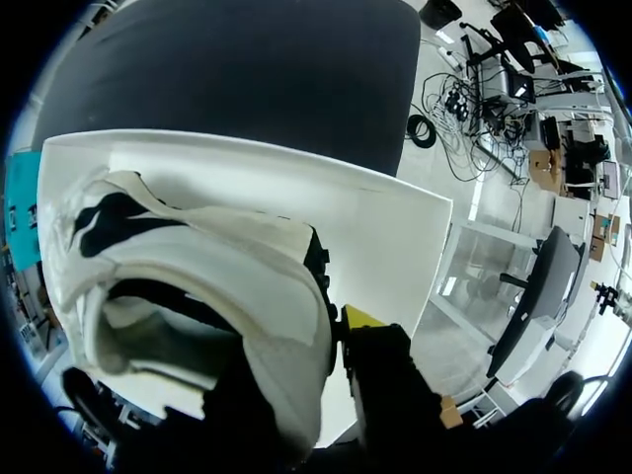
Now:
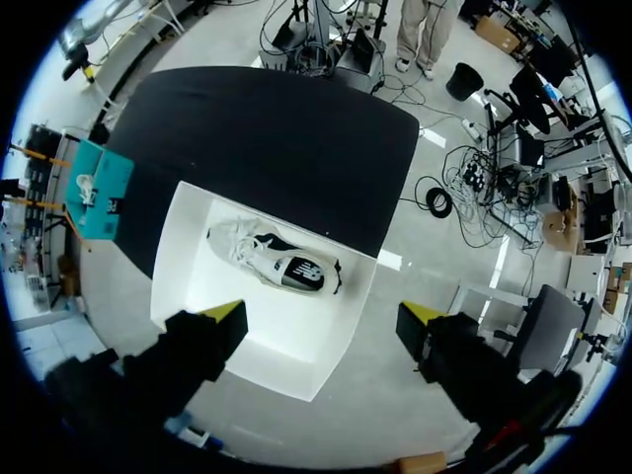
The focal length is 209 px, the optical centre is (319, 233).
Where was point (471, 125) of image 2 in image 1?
[449, 54]
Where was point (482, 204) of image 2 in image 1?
[467, 135]
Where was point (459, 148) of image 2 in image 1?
[438, 75]
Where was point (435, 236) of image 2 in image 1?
[421, 168]
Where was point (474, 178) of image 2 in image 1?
[458, 106]
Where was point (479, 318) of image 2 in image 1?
[473, 257]
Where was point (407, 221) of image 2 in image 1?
hidden
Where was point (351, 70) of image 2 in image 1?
out of view
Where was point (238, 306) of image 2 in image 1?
on the gripper
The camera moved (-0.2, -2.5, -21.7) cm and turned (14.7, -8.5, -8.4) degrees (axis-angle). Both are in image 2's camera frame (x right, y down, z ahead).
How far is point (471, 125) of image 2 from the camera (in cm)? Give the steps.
In image 1: (449, 54)
Lens distortion: too large to triangulate
Depth ≈ 114.9 cm
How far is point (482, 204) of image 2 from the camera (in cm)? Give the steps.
In image 1: (467, 135)
Lens distortion: too large to triangulate
Depth ≈ 115.8 cm
